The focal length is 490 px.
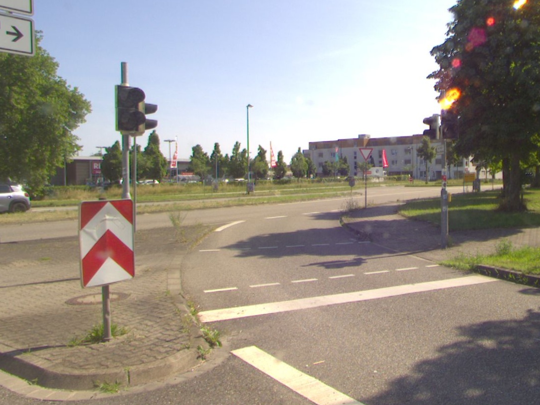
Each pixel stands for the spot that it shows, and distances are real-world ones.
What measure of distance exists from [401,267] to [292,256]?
2688 millimetres

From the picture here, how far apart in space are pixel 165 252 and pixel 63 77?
142ft

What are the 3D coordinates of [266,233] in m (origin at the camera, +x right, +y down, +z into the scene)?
(-0.05, 0.94, 15.91)

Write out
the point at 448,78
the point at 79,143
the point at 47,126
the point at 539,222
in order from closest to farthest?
the point at 539,222 → the point at 448,78 → the point at 47,126 → the point at 79,143

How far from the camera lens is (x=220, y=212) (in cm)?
2586

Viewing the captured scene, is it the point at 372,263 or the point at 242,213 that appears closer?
the point at 372,263

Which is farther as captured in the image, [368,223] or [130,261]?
[368,223]

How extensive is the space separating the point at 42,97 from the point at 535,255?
4573 centimetres

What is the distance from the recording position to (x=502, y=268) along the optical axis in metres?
7.87

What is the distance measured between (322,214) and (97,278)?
53.9 ft

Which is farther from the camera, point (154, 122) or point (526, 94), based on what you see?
point (526, 94)

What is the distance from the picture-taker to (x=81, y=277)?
29.1ft

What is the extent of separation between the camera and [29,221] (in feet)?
68.5

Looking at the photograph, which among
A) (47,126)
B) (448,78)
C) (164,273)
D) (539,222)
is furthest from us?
(47,126)

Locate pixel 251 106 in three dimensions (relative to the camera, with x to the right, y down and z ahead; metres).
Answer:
(-1.60, -9.23, 49.55)

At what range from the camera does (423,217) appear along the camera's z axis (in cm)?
1688

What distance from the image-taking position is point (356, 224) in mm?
17131

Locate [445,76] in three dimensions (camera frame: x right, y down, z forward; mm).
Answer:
(6592, -4561, 17580)

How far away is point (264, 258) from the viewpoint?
425 inches

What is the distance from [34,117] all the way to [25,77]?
3497mm

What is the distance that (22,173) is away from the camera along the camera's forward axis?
53099 millimetres

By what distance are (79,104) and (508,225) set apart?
43.5 meters

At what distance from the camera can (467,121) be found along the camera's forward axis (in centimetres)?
1635
